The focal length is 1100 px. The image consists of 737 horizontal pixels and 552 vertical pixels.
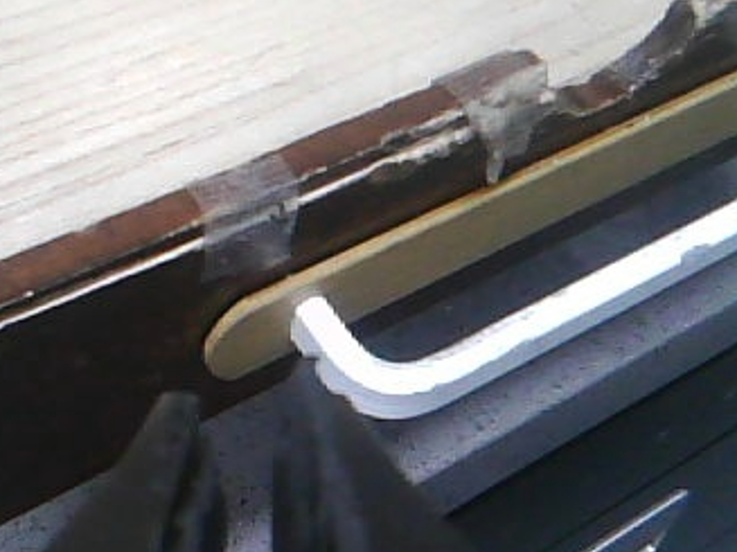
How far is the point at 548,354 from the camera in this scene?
392 millimetres

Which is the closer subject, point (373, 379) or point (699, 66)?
point (373, 379)

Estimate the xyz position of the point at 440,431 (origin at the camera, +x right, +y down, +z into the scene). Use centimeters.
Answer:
(2.3, 5.1, 37.1)

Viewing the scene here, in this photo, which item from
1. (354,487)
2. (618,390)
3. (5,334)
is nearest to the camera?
(354,487)

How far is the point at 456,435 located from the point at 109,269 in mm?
202

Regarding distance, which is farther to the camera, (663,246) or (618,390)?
(618,390)

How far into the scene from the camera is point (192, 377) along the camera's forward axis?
0.234 metres

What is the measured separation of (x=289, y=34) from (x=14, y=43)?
0.080 metres

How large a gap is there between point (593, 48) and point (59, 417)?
0.198 meters

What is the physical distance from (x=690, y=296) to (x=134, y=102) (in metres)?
0.220

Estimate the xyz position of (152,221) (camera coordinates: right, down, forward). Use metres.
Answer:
(-0.039, -0.010, 0.194)

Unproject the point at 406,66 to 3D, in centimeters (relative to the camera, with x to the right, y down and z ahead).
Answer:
(1.1, -6.1, 32.0)

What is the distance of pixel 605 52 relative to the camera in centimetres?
33.2

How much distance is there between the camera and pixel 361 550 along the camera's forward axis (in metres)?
0.082

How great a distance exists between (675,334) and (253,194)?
9.42 inches

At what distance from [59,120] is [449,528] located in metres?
0.231

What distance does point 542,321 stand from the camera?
9.30 inches

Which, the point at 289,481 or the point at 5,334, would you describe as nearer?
the point at 289,481

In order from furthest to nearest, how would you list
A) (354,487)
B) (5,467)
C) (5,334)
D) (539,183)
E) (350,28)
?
(350,28), (539,183), (5,467), (5,334), (354,487)

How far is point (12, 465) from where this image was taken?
0.718 feet

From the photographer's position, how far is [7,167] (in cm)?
28.4

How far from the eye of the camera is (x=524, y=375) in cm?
38.6

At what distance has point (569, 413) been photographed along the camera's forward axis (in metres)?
0.392
